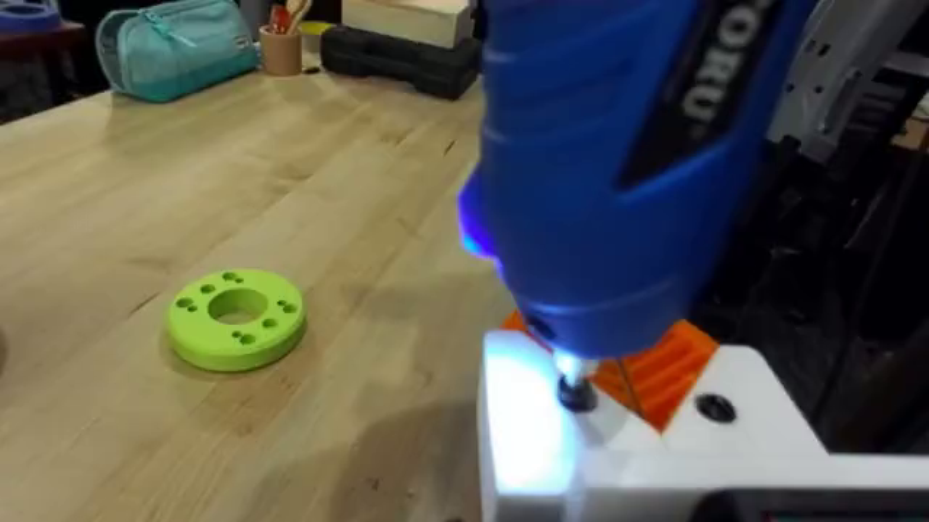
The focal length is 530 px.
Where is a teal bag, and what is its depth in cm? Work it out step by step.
Location: (176, 51)
Opposite edges: (100, 63), (252, 38)
Apparent size = √((252 − 100)² + (63 − 38)²) = 154 px
True size ≈ 19.9 cm
Depth = focal length × true size / apparent size = 530 × 19.9 / 154 = 68.5 cm
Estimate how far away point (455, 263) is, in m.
0.470
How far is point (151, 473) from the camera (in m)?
0.277
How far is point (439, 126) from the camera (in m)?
0.716
